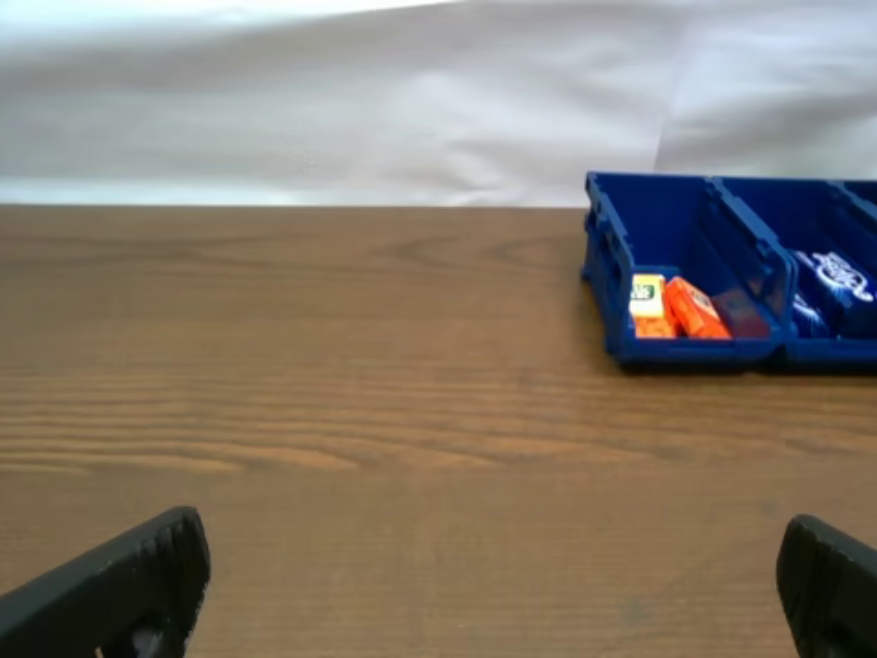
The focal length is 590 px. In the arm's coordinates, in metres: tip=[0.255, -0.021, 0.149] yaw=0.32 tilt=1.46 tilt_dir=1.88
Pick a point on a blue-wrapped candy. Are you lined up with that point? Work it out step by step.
Blue-wrapped candy: at (855, 309)
Spot straight below the gripper: below the picture
Gap right in the picture ≈ 0.228 m
Gap up in the picture ≈ 0.278 m
Picture right, in the arm's axes = (cos(yaw), sin(yaw)) = (cos(0.32), sin(0.32)) = (0.949, 0.315)
Picture up, in the arm's axes = (-sin(yaw), cos(yaw)) = (-0.315, 0.949)
Move = gap right × picture right + gap up × picture up = 0.228 × (0.949, 0.315) + 0.278 × (-0.315, 0.949) = (0.129, 0.336) m
New position = tip + move = (0.255, -0.021) + (0.129, 0.336) = (0.384, 0.315) m
Length of the move = √(0.129² + 0.336²) = 0.360 m
Lined up (within 0.02 m)? 0.360 ≥ 0.02, so no
